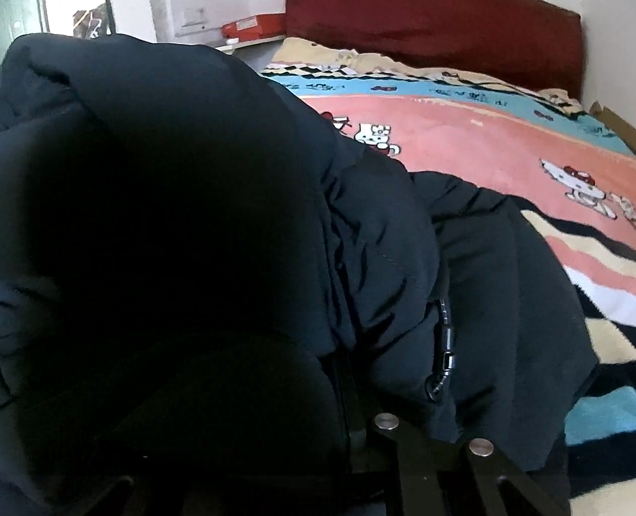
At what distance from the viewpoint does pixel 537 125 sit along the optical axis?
0.682 m

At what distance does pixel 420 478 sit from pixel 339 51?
5.094ft

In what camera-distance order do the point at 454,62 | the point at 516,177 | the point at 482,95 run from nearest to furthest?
1. the point at 516,177
2. the point at 482,95
3. the point at 454,62

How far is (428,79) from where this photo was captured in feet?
3.182

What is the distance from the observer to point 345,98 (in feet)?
2.428

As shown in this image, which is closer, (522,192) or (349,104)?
(522,192)

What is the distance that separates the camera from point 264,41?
122.3 centimetres

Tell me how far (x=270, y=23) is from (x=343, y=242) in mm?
1603

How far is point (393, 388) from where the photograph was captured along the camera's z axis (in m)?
0.109

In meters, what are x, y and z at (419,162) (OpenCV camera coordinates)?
(0.159, -0.152, 0.453)

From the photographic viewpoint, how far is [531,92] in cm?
90.0

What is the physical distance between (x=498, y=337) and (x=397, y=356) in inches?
2.32

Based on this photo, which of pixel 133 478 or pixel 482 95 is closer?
pixel 133 478

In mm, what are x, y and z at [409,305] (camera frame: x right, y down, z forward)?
(36, 18, 117)

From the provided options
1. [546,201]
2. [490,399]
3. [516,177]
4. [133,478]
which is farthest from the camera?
[516,177]

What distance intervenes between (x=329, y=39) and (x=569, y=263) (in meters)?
1.457

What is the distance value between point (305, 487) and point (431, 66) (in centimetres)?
154.5

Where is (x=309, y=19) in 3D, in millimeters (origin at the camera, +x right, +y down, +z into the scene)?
(-32, -1186, 1189)

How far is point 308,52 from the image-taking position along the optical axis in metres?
1.207

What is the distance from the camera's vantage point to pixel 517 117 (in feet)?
2.311

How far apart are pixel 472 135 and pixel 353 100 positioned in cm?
31.8

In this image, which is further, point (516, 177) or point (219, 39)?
point (219, 39)

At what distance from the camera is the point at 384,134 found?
0.536 metres
